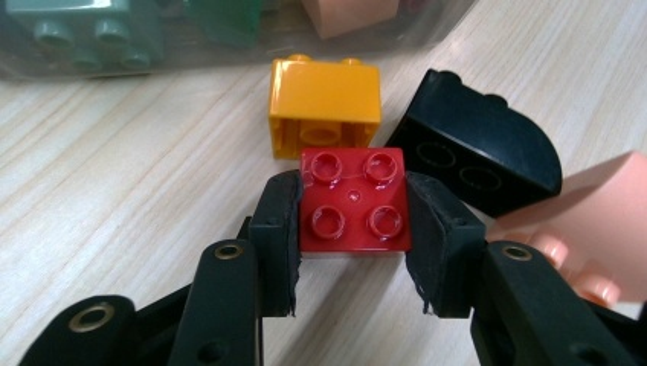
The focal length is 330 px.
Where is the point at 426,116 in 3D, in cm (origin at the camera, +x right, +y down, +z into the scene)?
(3.0, -1.9, 9.6)

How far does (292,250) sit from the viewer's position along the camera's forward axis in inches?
2.97

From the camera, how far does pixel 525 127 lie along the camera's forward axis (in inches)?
3.81

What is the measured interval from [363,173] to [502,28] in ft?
0.377

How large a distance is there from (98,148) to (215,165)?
4.2 cm

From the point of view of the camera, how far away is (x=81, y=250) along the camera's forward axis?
106 mm

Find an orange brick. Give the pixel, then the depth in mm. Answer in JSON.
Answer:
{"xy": [324, 107], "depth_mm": 94}

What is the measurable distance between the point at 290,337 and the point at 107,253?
6.5cm

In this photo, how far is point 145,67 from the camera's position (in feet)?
0.383

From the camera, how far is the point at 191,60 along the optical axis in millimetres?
118

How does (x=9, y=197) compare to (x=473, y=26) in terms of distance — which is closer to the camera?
(x=9, y=197)

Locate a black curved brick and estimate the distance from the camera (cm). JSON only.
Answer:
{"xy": [478, 144], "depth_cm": 9.4}

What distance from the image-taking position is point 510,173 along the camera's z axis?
0.094 metres

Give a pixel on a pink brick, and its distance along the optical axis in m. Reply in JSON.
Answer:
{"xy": [586, 221], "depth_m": 0.082}

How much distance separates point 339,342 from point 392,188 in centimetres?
5.3

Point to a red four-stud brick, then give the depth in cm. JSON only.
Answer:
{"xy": [353, 202], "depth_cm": 8.6}

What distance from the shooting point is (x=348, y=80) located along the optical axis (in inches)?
3.83

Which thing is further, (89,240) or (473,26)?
(473,26)

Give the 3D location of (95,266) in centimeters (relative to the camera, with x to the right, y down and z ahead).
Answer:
(-7.3, 2.6, 10.5)

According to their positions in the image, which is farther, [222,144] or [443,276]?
[222,144]

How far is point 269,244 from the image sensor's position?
0.070 metres
